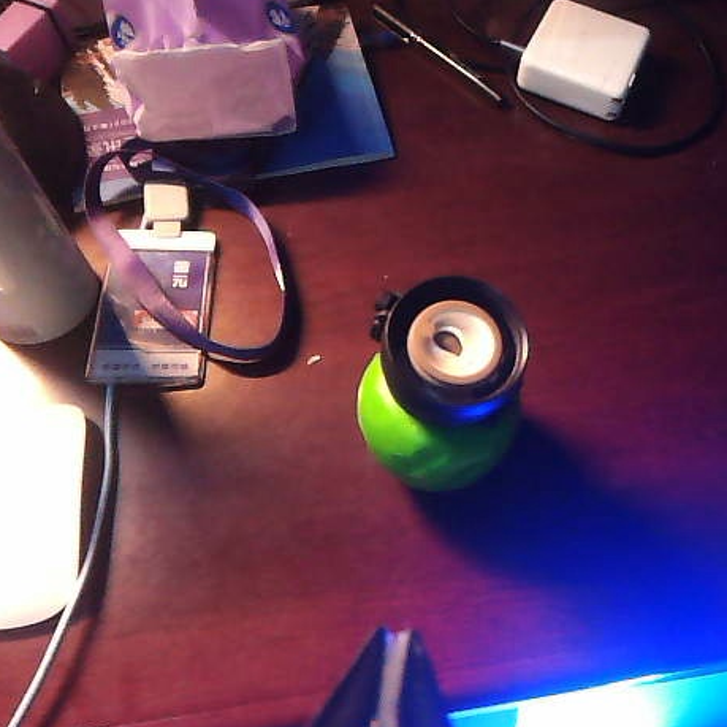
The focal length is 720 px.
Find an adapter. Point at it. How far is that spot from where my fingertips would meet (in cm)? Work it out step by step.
Where the fingertips would meet: at (394, 641), depth ≈ 9.5 cm
Adapter: at (583, 54), depth ≈ 52.1 cm
Forward = object depth − fingertip depth = 52.1 − 9.5 = 42.6 cm
Right of the fingertips ≈ 9.5 cm
Down from the fingertips ≈ -25.4 cm
Straight-line distance = √(forward² + right² + down²) = √(42.6² + 9.5² + (-25.4)²) = 50.5 cm
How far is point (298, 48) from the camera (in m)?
0.48
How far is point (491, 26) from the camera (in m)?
0.58
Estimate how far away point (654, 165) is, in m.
0.51
